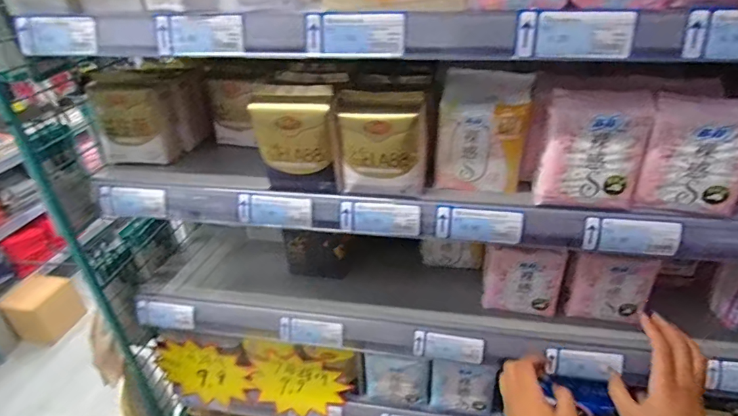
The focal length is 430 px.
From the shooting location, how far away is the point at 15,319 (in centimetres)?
190.0

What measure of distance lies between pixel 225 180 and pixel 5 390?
7.129 feet

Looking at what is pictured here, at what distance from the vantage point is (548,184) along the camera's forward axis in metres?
0.462

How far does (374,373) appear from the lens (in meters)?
0.688

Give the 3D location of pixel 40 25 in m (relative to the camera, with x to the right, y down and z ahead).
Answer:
(-0.349, -0.194, 0.462)

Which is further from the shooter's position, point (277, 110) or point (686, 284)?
point (686, 284)

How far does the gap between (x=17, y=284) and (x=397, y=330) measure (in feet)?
7.005

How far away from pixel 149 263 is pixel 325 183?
0.397 m

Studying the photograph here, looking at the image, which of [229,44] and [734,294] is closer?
[229,44]

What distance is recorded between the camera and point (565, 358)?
22.12 inches

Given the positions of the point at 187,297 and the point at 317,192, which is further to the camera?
the point at 187,297

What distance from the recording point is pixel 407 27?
395 millimetres

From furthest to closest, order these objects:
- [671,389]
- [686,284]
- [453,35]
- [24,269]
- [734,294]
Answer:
[24,269] → [686,284] → [734,294] → [671,389] → [453,35]

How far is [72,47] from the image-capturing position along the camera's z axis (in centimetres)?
46.1

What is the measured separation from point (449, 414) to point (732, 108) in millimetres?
558

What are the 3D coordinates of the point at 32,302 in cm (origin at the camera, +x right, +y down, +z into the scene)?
(-151.3, 42.5, 195.4)

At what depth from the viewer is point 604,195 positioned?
45.6cm

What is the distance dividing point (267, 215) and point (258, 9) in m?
0.227

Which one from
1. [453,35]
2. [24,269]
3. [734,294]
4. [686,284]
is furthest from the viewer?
[24,269]

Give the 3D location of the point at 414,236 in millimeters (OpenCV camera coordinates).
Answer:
(53, 33, 499)

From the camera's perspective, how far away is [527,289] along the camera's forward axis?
593 mm

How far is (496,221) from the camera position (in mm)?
485

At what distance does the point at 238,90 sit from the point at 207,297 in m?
0.311
